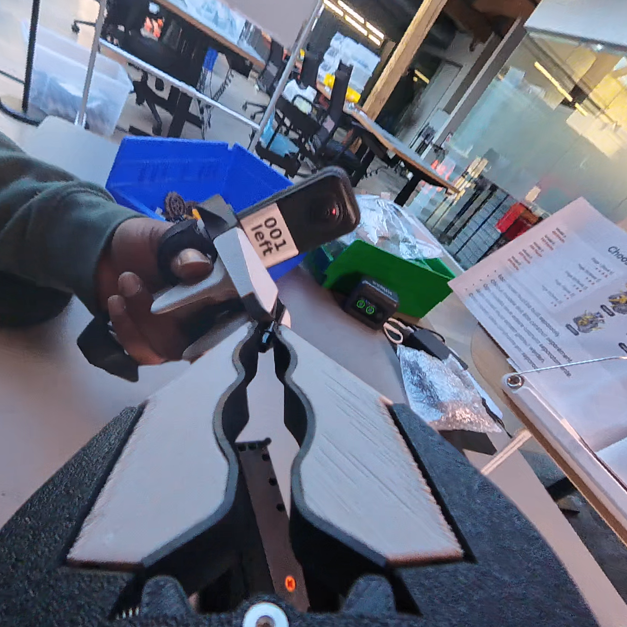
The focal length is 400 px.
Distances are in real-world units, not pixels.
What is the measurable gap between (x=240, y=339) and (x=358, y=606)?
8.2 centimetres

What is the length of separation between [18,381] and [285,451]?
0.740 ft

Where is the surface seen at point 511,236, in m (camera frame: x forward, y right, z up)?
(5.336, 2.332, 0.867)

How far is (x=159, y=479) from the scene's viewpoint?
7.0 centimetres

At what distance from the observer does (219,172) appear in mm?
689

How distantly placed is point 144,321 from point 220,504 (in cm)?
19.3

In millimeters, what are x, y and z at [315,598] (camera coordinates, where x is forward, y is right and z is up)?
(221, 1, -171)

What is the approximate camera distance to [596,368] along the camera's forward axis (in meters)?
0.321

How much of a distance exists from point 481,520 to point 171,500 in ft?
0.179

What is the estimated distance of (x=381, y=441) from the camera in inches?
3.35

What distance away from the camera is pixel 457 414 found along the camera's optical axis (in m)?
0.542

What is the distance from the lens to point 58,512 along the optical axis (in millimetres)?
62

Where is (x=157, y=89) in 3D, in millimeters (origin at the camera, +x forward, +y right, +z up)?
(3119, -1179, 1627)

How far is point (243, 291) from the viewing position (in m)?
0.164

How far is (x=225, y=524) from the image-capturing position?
0.210 ft

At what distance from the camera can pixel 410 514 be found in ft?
0.225

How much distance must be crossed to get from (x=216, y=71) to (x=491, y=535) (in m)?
4.673
